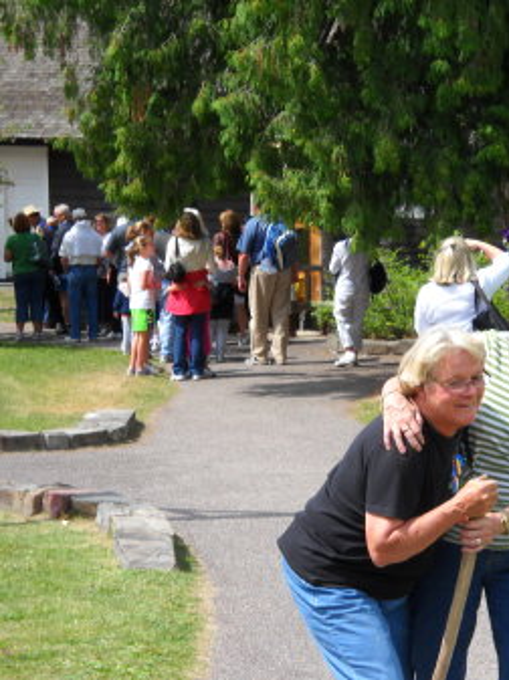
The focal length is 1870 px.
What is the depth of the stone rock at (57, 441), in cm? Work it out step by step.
Edges: (42, 439), (70, 439)
True span ≈ 23.5 cm
Apparent span = 70 - 42 = 28 px
Depth = focal length × true span / apparent span = 1870 × 23.5 / 28 = 1569.5 cm
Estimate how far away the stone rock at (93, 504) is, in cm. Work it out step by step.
Edges: (72, 504), (128, 503)
True span ≈ 35.5 cm
Apparent span = √((128 - 72)² + (504 - 503)²) = 56 px
Depth = focal length × true span / apparent span = 1870 × 35.5 / 56 = 1185.4 cm
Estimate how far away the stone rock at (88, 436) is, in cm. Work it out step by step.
Edges: (69, 440), (112, 438)
True span ≈ 36.1 cm
Apparent span = √((112 - 69)² + (440 - 438)²) = 43 px
Depth = focal length × true span / apparent span = 1870 × 36.1 / 43 = 1569.9 cm
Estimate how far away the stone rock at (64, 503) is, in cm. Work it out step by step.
Edges: (46, 492), (83, 492)
True span ≈ 23.7 cm
Apparent span = 83 - 46 = 37 px
Depth = focal length × true span / apparent span = 1870 × 23.7 / 37 = 1197.8 cm
